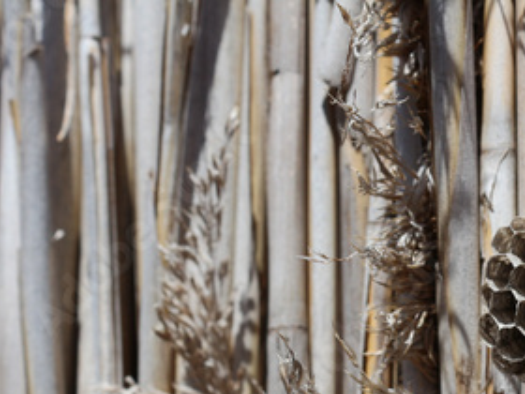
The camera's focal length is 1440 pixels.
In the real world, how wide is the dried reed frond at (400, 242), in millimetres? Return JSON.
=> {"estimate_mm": 14}
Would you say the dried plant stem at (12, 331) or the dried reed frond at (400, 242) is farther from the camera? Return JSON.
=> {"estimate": "dried plant stem"}
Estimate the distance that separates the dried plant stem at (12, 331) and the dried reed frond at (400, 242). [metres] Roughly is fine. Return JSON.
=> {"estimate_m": 0.09}
